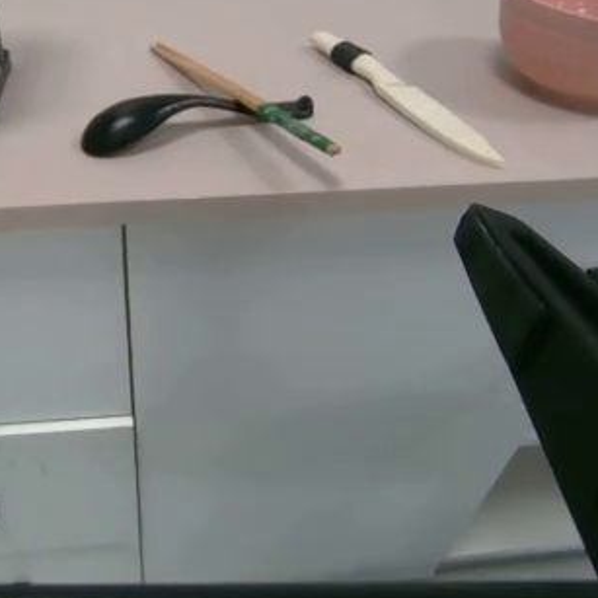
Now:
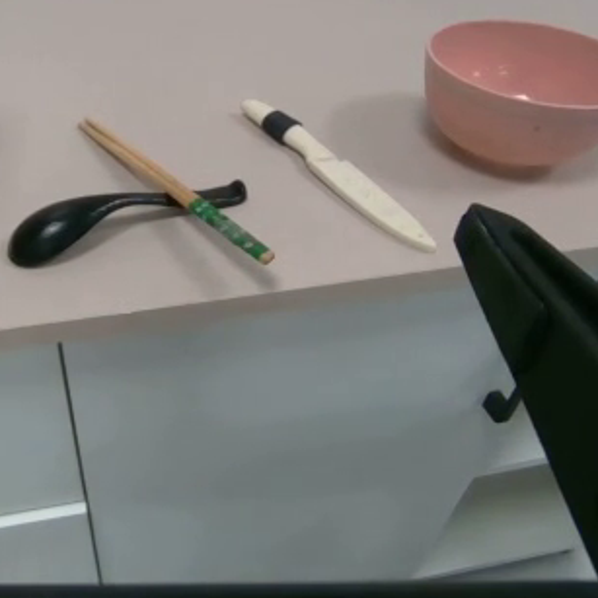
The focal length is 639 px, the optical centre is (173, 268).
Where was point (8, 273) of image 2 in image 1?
[79, 160]
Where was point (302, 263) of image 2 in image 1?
[367, 168]
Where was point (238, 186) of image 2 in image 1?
[306, 101]
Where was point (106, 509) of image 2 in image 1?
[151, 425]
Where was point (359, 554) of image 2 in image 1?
[398, 515]
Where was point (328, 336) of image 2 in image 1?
[386, 250]
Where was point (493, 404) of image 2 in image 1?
hidden
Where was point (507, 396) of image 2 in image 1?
hidden
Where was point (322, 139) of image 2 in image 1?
[390, 67]
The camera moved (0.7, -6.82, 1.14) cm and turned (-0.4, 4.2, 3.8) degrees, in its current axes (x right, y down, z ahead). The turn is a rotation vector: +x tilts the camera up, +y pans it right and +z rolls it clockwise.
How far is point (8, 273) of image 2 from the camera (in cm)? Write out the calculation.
Same point in image 1: (79, 160)
Lens distortion: small
Without the rotation = (79, 160) rotated by (0.4, -4.2, -3.8) degrees = (23, 162)
Parallax in y = 162 - 273 = -111 px
Pixels from centre = 162 - 268 = -106 px
Depth = (focal length * move down - pixels from centre * move ahead) / parallax = (639 * (-6.82) - (-106) * 1.14) / (-111) = (-4357.98 - (-120.84)) / (-111) = -4237.14 / (-111) = 38.2 cm
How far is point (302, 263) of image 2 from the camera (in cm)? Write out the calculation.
Same point in image 1: (367, 168)
Lens distortion: small
Without the rotation = (367, 168) rotated by (0.4, -4.2, -3.8) degrees = (310, 154)
Parallax in y = 154 - 263 = -109 px
Pixels from centre = 154 - 268 = -114 px
Depth = (focal length * move down - pixels from centre * move ahead) / parallax = (639 * (-6.82) - (-114) * 1.14) / (-109) = (-4357.98 - (-129.96)) / (-109) = -4228.02 / (-109) = 38.8 cm
